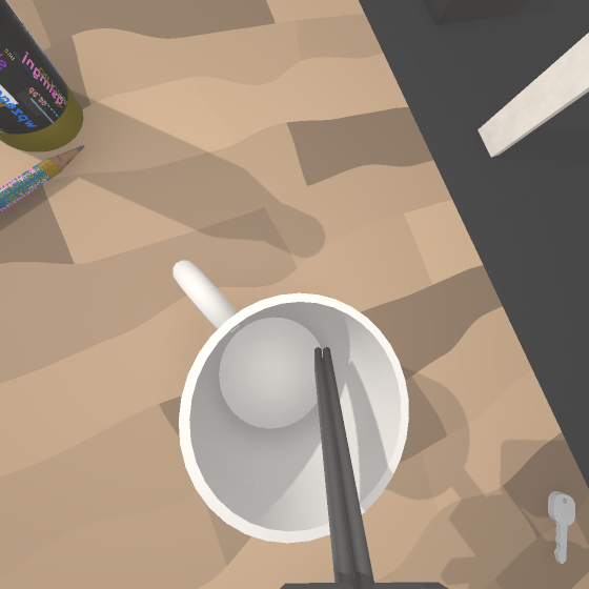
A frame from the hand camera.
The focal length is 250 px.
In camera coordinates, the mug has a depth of 159 mm.
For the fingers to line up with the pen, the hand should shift 166 mm left.
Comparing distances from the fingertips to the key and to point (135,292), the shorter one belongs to point (135,292).
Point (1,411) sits 175 mm from the gripper's fingertips.
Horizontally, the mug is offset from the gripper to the left.
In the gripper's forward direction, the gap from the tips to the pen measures 77 mm.
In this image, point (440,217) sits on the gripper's right.
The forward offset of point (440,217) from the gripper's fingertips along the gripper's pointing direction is 129 mm.
